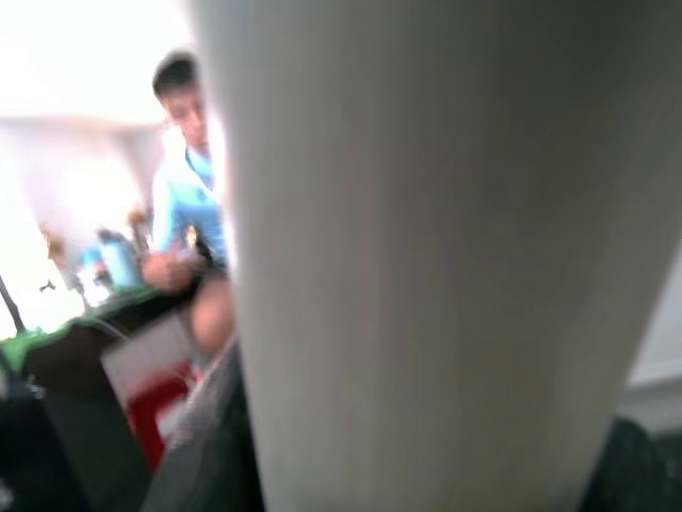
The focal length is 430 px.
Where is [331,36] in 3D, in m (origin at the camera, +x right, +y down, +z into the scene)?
(-0.001, -0.021, 0.042)

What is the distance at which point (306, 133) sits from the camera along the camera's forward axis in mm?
45

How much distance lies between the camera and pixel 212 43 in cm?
4.7

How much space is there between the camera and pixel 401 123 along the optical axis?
4.3 centimetres

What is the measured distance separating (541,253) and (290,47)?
3.4 centimetres

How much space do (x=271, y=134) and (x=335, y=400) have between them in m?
0.034

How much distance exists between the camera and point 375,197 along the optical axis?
45 mm

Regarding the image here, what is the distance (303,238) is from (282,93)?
0.052 feet

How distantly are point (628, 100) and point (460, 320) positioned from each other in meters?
0.028

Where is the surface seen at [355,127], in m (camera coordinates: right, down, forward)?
(0.001, -0.013, 0.044)

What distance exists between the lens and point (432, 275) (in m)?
0.047

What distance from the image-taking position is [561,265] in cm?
4.6

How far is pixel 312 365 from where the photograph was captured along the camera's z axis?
2.19 inches

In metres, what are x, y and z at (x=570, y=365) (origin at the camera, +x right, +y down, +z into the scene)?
(0.028, 0.014, 0.052)

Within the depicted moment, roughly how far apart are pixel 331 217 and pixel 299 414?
0.029m

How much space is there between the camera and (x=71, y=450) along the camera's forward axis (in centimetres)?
83.5

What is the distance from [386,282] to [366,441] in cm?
2.4

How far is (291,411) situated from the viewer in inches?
2.37
